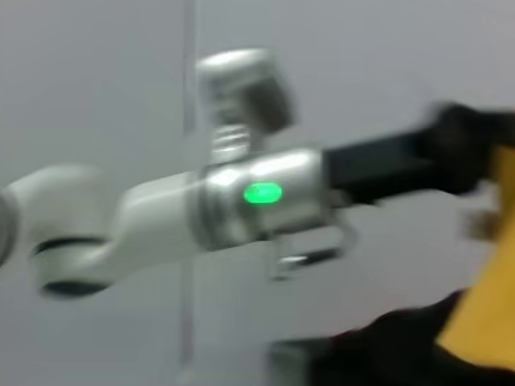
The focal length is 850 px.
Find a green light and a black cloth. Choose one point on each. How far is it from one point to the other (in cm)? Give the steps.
Green light: pixel (259, 192), depth ≈ 54.3 cm
Black cloth: pixel (382, 374), depth ≈ 59.1 cm
Gap across the image ≈ 15.1 cm
Depth gap = 59.1 − 54.3 = 4.8 cm
Total distance = √(gap across the image² + depth gap²) = √(15.1² + 4.8²) = 15.8 cm
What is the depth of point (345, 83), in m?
0.862
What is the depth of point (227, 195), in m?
0.549
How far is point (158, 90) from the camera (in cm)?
83.6
